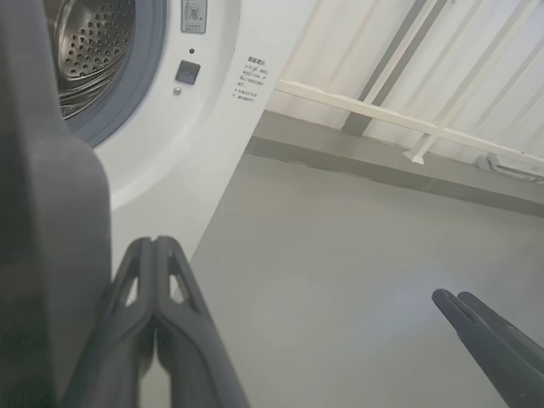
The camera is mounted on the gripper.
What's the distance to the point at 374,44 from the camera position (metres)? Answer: 1.40
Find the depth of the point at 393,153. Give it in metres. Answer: 1.76
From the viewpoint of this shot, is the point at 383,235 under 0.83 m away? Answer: nope
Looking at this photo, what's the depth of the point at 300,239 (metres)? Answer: 1.17
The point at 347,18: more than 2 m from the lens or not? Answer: nope
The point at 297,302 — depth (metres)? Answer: 0.96
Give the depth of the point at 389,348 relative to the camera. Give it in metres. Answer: 0.98
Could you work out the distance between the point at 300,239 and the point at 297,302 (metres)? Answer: 0.25
